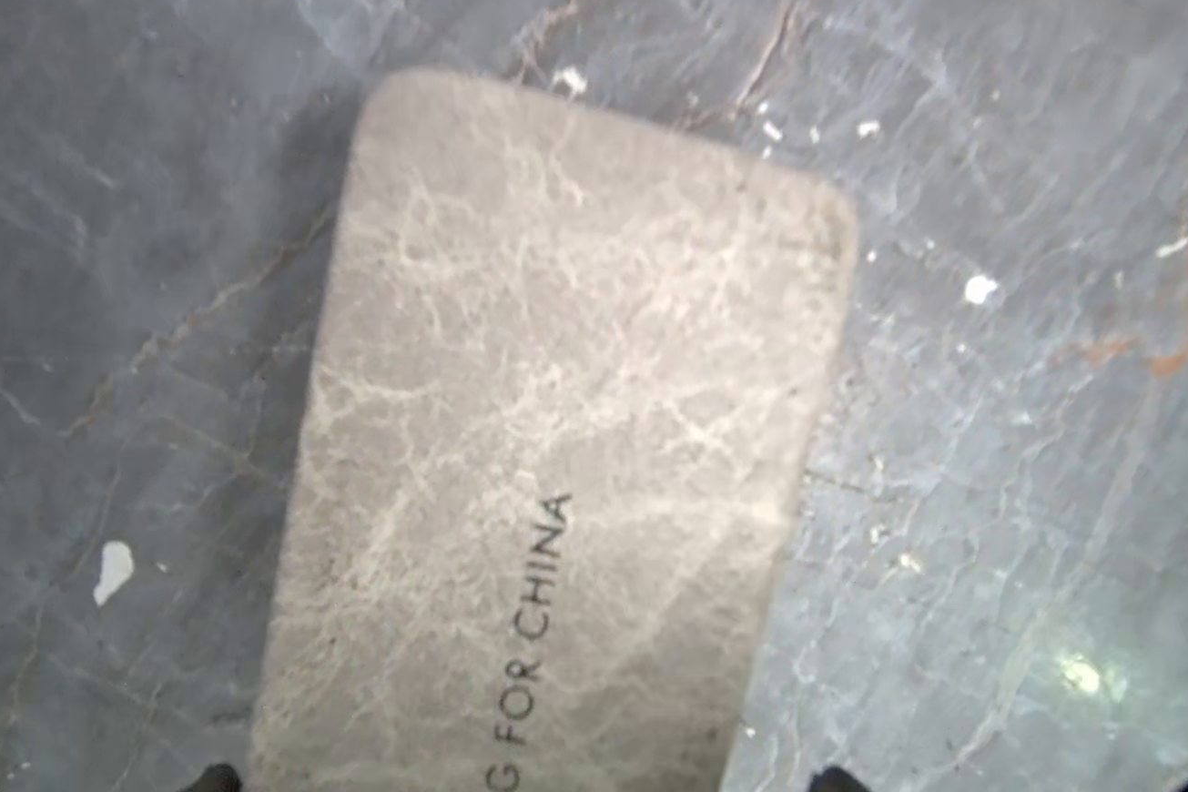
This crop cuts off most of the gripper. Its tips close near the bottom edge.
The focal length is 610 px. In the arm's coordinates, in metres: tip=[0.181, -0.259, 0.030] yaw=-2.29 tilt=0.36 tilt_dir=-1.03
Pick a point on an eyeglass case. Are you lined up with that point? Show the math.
Eyeglass case: at (569, 417)
Going straight down, the gripper lands at: (530, 787)
Offset right in the image ≈ 0.004 m
Offset up in the image ≈ 0.055 m
Image right, in the arm's axes = (cos(yaw), sin(yaw)) = (cos(-2.29), sin(-2.29)) = (-0.659, -0.752)
Image up, in the arm's axes = (-sin(yaw), cos(yaw)) = (0.752, -0.659)
Move = offset right · image right + offset up · image up = 0.004 · (-0.659, -0.752) + 0.055 · (0.752, -0.659) = (0.039, -0.039) m
New position = tip + move = (0.181, -0.259) + (0.039, -0.039) = (0.220, -0.298) m
Length of the move = √(0.039² + (-0.039)²) = 0.055 m
Lined up (within 0.02 m)? 0.055 ≥ 0.02, so no
